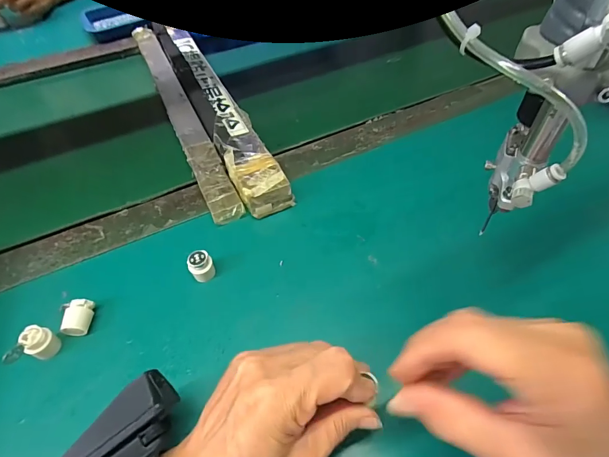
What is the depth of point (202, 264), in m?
0.326
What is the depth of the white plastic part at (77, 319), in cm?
31.1
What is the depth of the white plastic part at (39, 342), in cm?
29.3
